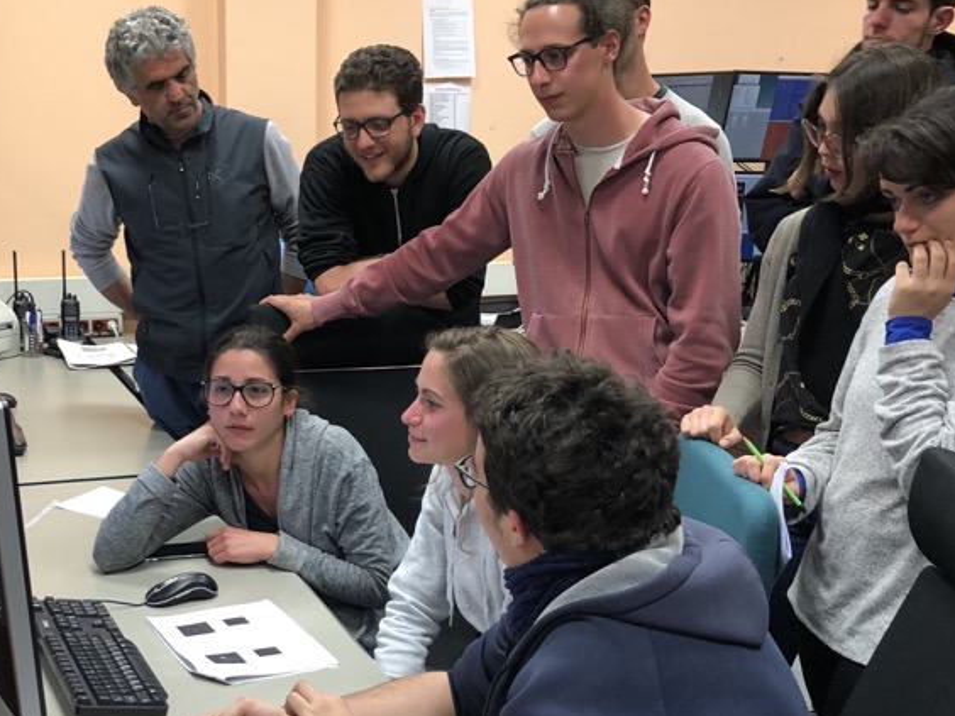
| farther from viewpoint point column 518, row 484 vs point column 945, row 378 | point column 945, row 378 |
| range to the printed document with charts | 2.06 meters |
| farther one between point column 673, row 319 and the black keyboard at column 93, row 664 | point column 673, row 319 |
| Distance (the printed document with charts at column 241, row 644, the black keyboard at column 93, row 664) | 0.21 meters |
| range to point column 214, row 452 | 2.48 meters |
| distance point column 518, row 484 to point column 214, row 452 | 0.96 meters |
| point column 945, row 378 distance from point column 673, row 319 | 0.54 meters |
